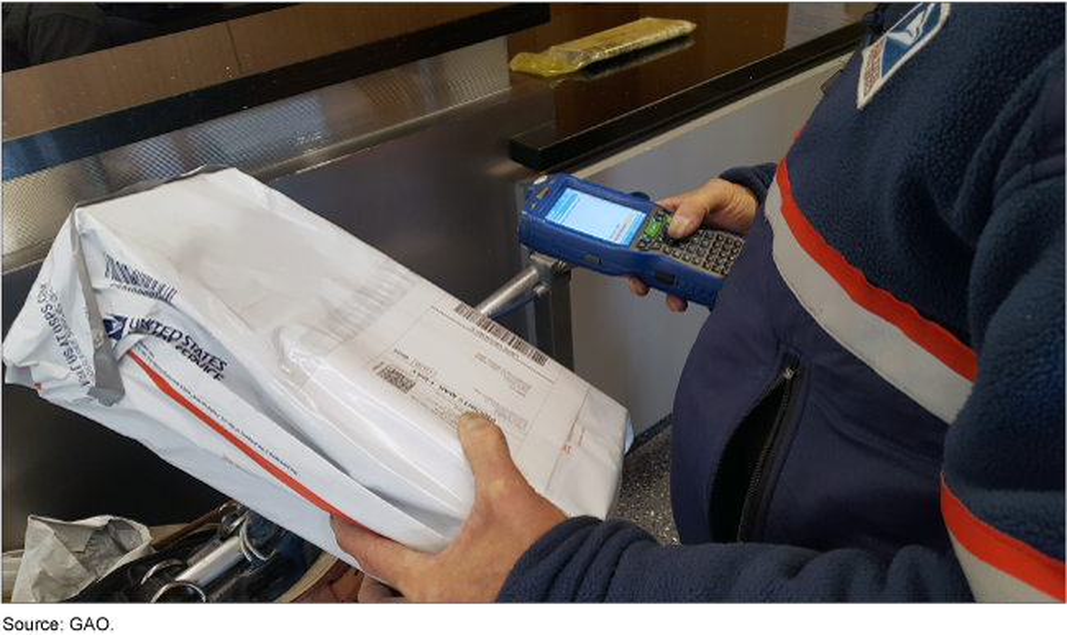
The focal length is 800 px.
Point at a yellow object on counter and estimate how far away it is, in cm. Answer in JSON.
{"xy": [601, 46], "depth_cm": 90.6}
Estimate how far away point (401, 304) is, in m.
0.463
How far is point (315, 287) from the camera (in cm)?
44.9
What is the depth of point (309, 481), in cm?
39.2
